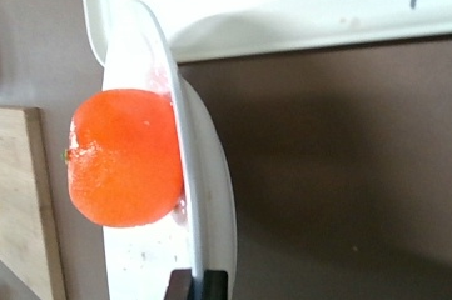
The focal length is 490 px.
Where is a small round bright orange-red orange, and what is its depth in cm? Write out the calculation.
Position in the image: (123, 154)
Edge pixels: (120, 89), (127, 225)
Size in pixels = sqrt((127 - 120)^2 + (225 - 89)^2) = 136 px
Real size ≈ 6.4 cm
Distance = focal length * real size / size in pixels = 490 * 6.4 / 136 = 23.1 cm
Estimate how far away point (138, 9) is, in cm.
22.3
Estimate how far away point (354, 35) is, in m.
0.196
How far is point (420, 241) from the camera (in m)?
0.192
